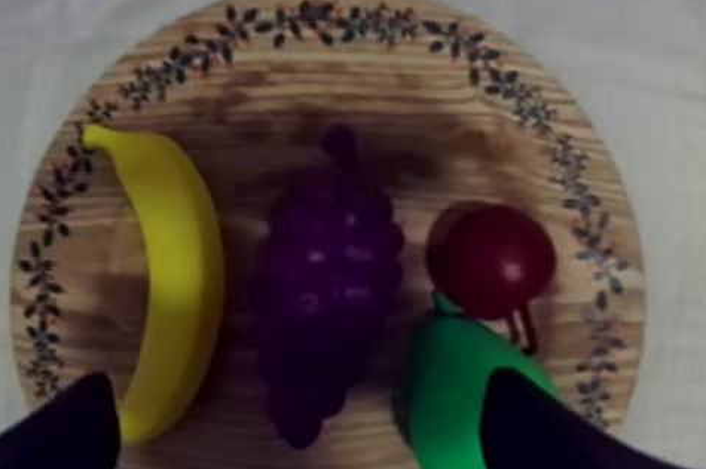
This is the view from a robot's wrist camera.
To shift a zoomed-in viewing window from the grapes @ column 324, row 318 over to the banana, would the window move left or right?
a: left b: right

a

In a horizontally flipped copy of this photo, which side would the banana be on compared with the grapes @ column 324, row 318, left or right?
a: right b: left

a

